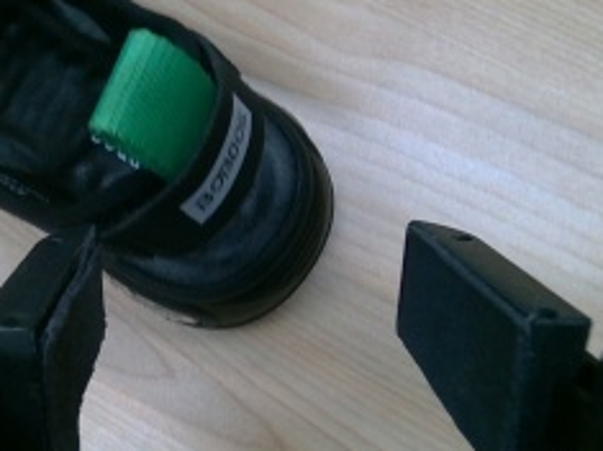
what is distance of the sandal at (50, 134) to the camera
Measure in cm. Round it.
16 cm.
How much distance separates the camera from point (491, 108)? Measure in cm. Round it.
19 cm.
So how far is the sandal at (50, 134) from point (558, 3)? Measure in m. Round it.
0.17 m.
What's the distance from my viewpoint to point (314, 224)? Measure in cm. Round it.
15 cm.
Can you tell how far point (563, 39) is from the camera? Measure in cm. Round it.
20 cm.
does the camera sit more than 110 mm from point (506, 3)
Yes.
